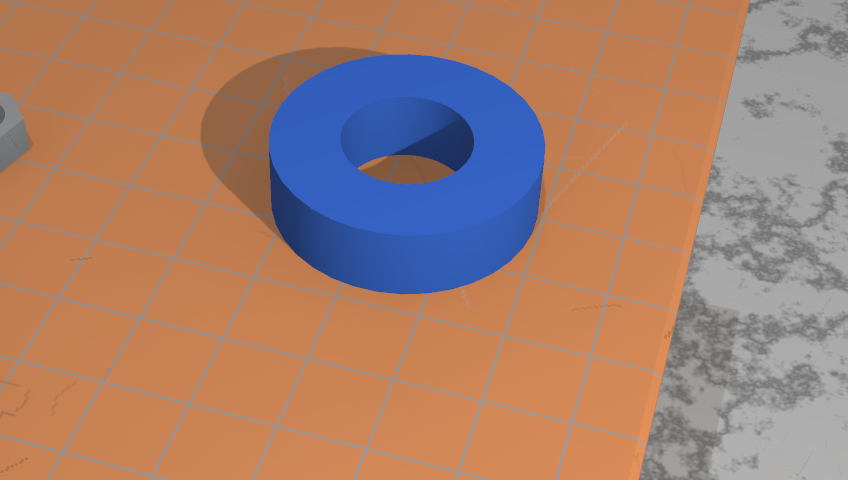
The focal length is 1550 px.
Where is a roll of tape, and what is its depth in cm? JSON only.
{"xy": [405, 219], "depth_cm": 35.1}
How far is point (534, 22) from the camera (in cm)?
43.8
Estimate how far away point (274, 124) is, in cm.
37.3
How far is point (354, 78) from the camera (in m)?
0.387
